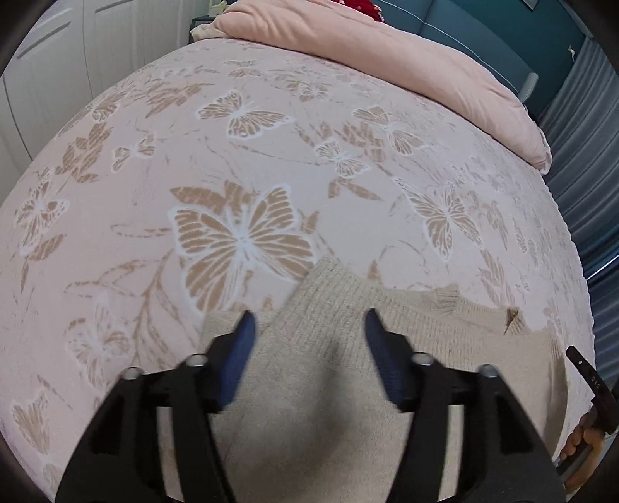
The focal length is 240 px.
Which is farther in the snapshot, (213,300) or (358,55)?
(358,55)

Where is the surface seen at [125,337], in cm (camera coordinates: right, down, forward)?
(-13.3, 6.3, 12.6)

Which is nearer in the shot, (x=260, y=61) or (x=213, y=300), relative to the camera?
(x=213, y=300)

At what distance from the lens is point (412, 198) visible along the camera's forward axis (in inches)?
11.23

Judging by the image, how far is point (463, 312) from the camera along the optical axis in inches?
8.21

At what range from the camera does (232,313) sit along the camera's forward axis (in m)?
0.161

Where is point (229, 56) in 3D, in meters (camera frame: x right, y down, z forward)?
(-0.185, -0.455, 0.394)

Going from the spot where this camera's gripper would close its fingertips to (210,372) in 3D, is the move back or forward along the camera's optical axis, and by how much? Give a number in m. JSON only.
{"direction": "back", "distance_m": 0.061}

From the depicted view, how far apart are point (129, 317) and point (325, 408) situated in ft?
0.495

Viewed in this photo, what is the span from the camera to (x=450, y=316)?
200 mm

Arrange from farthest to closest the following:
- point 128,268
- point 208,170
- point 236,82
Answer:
point 236,82 > point 208,170 > point 128,268

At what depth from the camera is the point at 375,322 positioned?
0.345ft

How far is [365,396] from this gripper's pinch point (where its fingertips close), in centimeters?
7.1

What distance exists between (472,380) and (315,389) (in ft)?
0.310

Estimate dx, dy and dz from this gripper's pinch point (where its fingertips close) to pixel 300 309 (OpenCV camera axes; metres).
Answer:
(-0.006, 0.004, 0.027)

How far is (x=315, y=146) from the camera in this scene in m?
0.283

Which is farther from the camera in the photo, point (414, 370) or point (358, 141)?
point (358, 141)

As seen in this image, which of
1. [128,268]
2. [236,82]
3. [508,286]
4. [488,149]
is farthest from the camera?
[488,149]

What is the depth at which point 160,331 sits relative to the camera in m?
0.139

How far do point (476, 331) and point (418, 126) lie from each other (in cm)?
43.1

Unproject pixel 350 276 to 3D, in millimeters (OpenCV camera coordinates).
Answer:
(32, 19, 183)

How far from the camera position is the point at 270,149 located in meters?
0.257

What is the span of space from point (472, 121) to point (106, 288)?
1100 mm

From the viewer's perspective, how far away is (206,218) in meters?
0.193

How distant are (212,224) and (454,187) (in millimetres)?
372

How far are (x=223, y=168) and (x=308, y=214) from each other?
0.101m

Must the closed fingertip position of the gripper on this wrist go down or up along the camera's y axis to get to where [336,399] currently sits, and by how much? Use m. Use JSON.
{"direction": "down", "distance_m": 0.058}
